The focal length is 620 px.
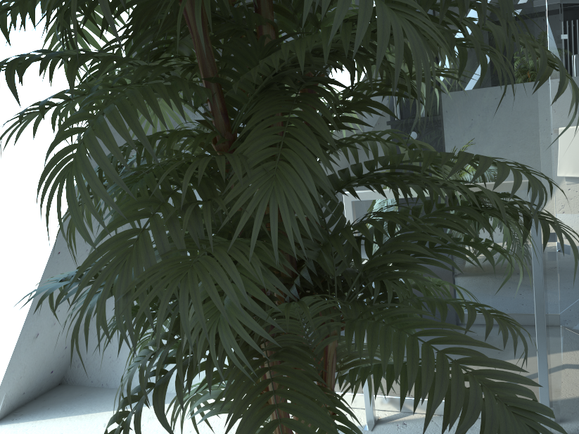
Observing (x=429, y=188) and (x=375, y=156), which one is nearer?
(x=429, y=188)

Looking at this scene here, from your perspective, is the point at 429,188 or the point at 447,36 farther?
the point at 429,188

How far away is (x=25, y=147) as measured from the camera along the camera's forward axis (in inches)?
89.5

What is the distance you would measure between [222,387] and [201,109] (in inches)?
55.6

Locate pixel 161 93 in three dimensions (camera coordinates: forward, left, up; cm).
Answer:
(79, 16, 15)

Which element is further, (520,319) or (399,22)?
(520,319)

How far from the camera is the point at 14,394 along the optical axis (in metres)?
2.72

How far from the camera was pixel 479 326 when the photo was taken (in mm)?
2153

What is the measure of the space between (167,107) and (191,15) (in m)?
0.42

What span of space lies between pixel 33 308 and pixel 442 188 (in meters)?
1.89

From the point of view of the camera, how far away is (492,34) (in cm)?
197

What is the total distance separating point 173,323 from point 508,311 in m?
1.49

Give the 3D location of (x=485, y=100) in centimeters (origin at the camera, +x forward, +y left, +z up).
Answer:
(201, -64, 38)

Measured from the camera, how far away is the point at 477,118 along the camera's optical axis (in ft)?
6.67

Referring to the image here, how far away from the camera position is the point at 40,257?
92.3 inches

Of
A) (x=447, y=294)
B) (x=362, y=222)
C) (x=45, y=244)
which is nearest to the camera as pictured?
(x=362, y=222)

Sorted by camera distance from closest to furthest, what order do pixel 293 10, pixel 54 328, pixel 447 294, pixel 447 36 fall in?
pixel 447 36 < pixel 293 10 < pixel 447 294 < pixel 54 328

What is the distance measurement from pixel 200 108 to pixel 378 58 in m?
1.89

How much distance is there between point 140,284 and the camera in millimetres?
718

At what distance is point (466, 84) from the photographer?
2030 mm

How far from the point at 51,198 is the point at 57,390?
2.50 meters

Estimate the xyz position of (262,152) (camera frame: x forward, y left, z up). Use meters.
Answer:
(0.80, 0.03, 0.08)

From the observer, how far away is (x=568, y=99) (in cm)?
271
